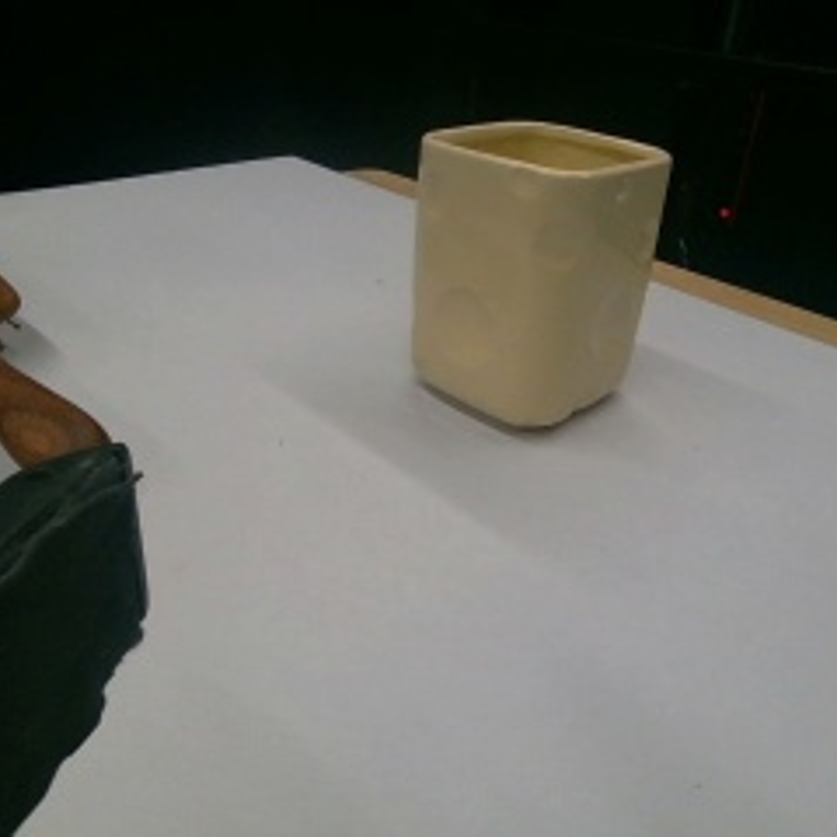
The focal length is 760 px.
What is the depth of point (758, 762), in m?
0.194
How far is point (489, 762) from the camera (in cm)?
18.9
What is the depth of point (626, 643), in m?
0.225
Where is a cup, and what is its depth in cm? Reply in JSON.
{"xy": [542, 193], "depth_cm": 26.4}
